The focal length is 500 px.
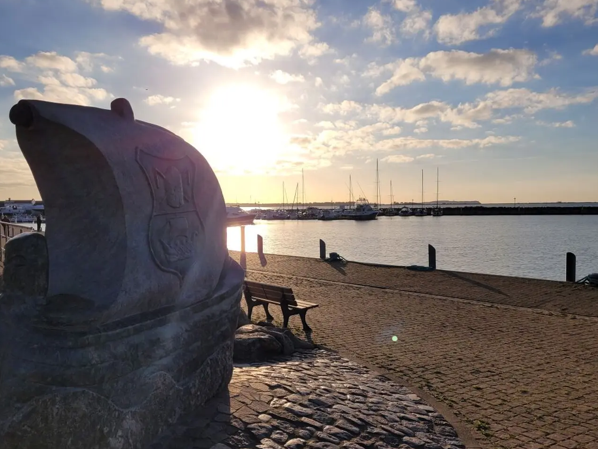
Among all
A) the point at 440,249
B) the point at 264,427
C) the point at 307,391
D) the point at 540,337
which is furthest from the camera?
the point at 440,249

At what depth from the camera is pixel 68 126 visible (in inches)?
146

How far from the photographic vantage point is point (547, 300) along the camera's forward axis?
13.0m

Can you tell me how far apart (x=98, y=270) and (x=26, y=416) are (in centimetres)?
111

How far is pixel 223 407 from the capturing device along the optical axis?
14.9 ft

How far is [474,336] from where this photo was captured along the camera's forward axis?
9373 millimetres

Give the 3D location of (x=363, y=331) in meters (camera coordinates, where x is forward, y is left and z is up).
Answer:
(9.78, -1.27, -2.09)

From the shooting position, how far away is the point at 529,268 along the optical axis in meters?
27.0

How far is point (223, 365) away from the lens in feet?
15.8

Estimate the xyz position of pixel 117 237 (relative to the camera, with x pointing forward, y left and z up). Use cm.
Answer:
(395, 141, -10)

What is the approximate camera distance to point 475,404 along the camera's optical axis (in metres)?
6.03

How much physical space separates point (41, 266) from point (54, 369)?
0.80 meters

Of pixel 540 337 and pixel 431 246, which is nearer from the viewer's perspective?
pixel 540 337

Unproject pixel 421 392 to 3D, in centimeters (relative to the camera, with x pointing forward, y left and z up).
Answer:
(634, -156, -213)

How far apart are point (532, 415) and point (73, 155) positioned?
5.47 meters

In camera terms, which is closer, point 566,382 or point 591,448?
point 591,448

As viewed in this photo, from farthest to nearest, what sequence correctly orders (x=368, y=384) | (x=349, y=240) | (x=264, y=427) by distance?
(x=349, y=240), (x=368, y=384), (x=264, y=427)

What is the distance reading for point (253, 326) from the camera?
308 inches

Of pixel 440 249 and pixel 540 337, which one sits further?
pixel 440 249

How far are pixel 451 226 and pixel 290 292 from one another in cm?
7217

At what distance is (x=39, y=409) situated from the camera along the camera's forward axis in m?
3.29

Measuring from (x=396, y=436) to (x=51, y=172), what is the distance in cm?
385

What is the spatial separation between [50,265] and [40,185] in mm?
661
